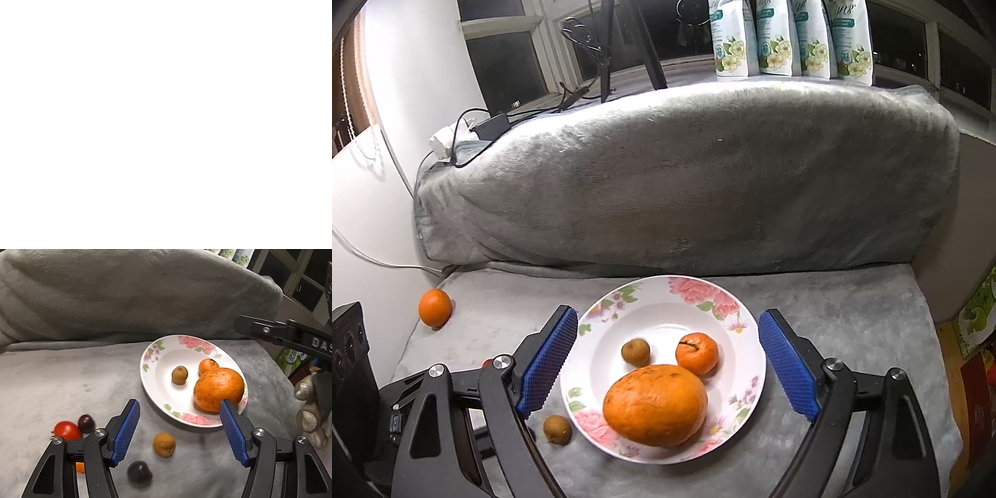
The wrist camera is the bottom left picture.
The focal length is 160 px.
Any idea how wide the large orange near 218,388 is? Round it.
~7 cm
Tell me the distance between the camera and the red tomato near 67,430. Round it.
~12 cm
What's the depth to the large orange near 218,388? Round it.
~18 cm
